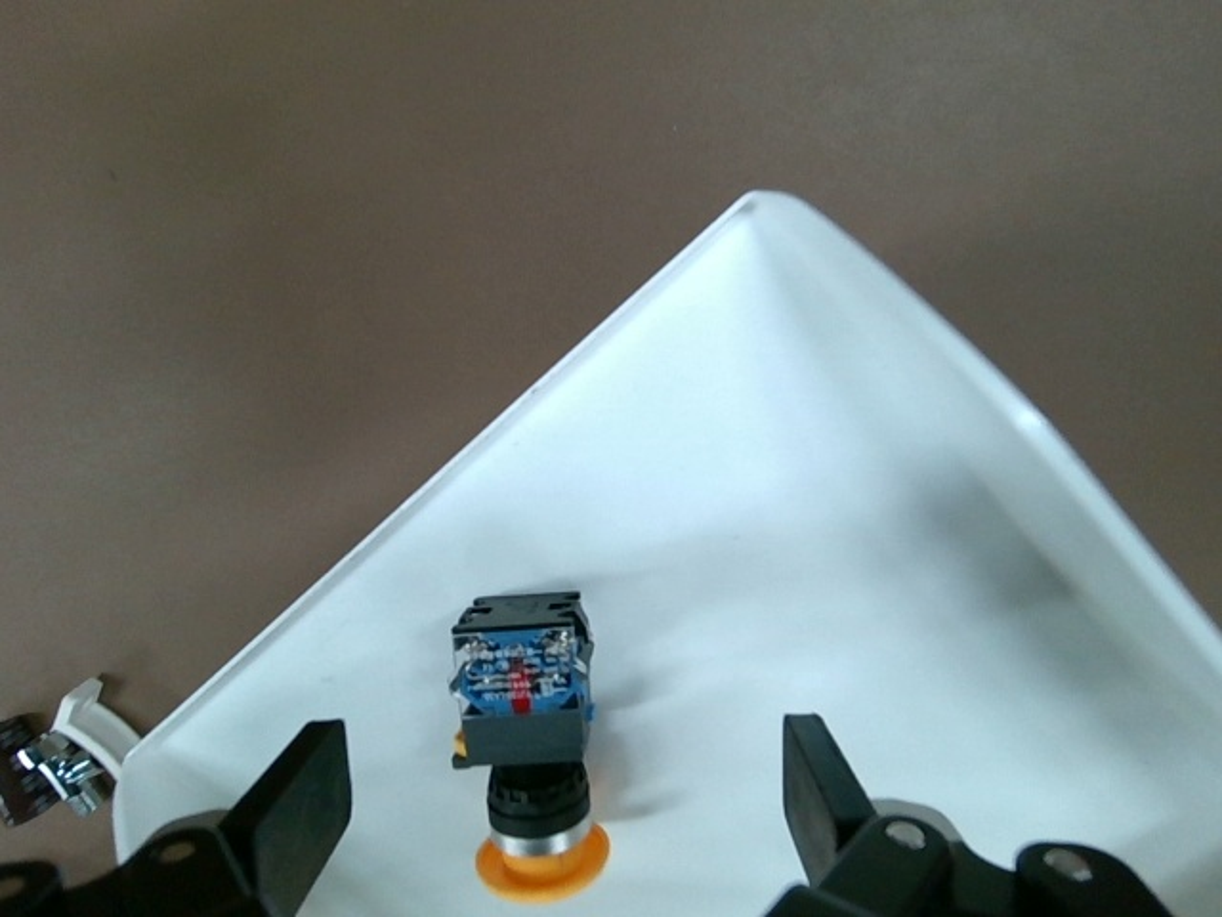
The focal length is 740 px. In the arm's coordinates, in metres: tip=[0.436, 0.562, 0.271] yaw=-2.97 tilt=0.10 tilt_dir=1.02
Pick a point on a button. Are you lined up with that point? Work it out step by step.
Button: pixel (522, 734)
Where the gripper would land: (586, 642)
Error right in the image ≈ -0.019 m
Error up in the image ≈ -0.025 m
Image right, in the arm's axes = (cos(yaw), sin(yaw)) = (cos(-2.97), sin(-2.97)) = (-0.985, -0.171)
Image up, in the arm's axes = (-sin(yaw), cos(yaw)) = (0.171, -0.985)
Move = error right * image right + error up * image up = -0.019 * (-0.985, -0.171) + (-0.025) * (0.171, -0.985) = (0.014, 0.028) m
New position = tip + move = (0.436, 0.562) + (0.014, 0.028) = (0.450, 0.590) m
Length of the move = sqrt(0.014^2 + 0.028^2) = 0.031 m
Lined up (within 0.02 m)? 0.031 >= 0.02, so no
